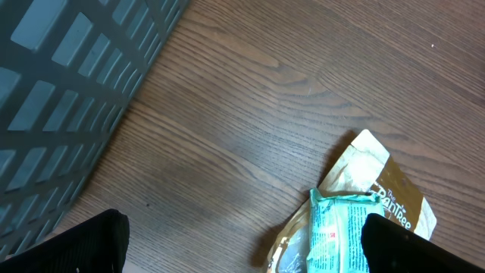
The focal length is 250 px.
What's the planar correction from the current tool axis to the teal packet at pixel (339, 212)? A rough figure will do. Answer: 10 cm right and 11 cm down
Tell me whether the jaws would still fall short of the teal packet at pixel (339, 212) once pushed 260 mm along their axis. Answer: no
